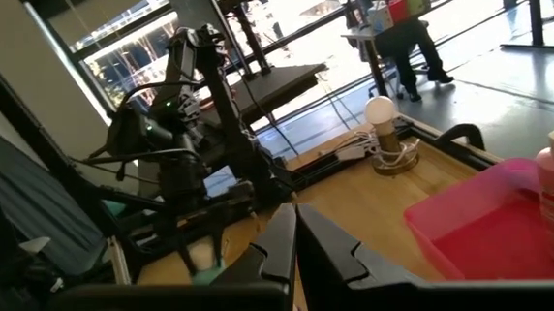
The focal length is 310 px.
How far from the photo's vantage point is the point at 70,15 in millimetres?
3193

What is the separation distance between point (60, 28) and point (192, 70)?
11.746 ft

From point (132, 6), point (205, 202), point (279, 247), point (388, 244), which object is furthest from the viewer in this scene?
point (132, 6)

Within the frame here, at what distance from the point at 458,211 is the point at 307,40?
327.6 cm

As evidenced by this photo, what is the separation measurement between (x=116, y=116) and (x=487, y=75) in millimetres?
3175

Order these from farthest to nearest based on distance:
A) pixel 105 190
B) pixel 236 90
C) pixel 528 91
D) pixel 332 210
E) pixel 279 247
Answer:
pixel 528 91, pixel 236 90, pixel 105 190, pixel 332 210, pixel 279 247

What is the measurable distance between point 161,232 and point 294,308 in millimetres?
194

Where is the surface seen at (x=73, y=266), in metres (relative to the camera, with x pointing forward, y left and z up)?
(2.521, 1.692, -0.924)

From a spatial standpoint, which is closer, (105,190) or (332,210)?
(332,210)

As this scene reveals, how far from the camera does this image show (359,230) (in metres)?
0.55

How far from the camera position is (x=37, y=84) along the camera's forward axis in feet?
10.21

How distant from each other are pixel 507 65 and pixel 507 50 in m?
0.38

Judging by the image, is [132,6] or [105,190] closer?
[105,190]

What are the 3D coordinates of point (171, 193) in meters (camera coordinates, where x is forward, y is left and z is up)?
(0.410, 0.139, -0.050)

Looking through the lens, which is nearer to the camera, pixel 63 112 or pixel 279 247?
pixel 279 247

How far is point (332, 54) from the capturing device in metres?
3.53

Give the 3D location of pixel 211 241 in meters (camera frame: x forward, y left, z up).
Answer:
(0.416, 0.088, -0.116)

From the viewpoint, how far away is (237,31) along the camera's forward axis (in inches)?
55.07

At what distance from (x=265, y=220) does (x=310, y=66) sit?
684mm

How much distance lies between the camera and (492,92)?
2469 millimetres

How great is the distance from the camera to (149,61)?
348.4 cm

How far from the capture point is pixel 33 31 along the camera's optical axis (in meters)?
3.01

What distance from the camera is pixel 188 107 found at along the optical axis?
49.6cm
